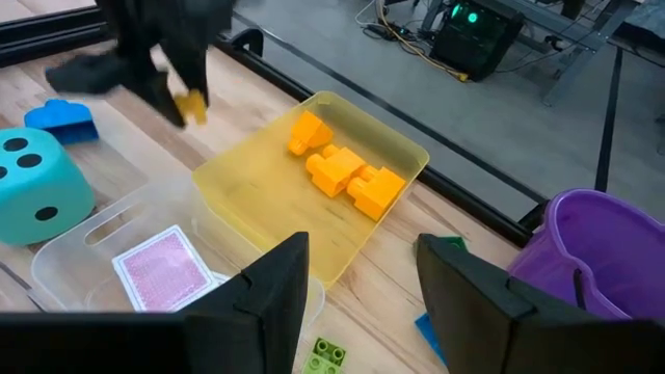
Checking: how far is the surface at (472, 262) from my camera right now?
8.2 cm
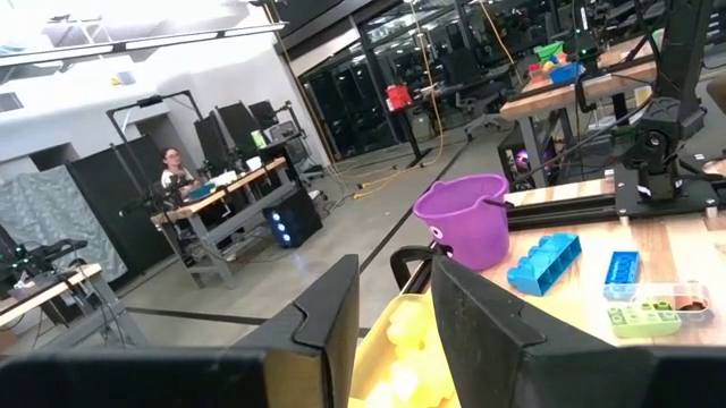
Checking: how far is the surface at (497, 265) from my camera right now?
64.1 cm
